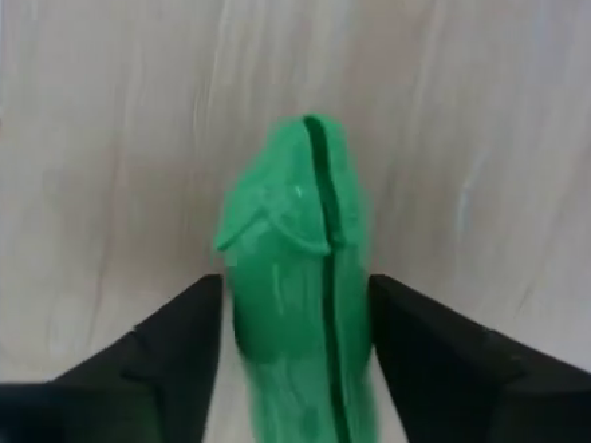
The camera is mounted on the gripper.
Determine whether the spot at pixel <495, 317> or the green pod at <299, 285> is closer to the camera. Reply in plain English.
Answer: The nearer one is the green pod at <299, 285>.
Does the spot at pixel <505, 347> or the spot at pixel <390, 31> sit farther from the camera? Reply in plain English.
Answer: The more distant is the spot at pixel <390, 31>.
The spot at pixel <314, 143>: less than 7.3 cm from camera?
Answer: no
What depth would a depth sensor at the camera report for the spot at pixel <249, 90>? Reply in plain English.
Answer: About 10.1 cm from the camera.
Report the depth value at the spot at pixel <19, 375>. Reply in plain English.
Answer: Roughly 11.3 cm from the viewpoint.
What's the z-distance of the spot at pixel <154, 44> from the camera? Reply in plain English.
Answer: The camera is 9.6 cm from the spot at pixel <154, 44>.
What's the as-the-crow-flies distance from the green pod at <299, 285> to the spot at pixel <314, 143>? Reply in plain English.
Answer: approx 3.1 cm
